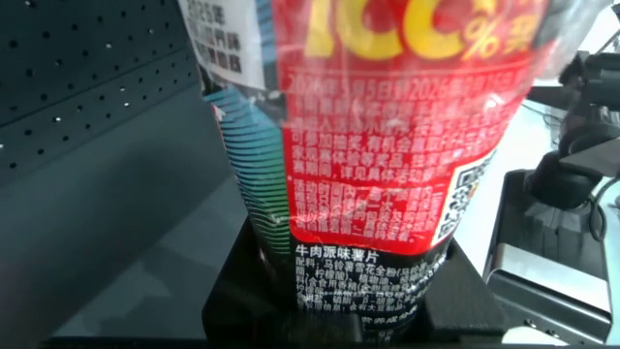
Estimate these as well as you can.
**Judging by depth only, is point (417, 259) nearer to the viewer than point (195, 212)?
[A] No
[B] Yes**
B

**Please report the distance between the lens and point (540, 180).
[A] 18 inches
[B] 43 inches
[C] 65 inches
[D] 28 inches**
A

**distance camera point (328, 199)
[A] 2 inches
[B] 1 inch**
A

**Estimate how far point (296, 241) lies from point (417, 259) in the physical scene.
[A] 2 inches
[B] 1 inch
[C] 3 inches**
B

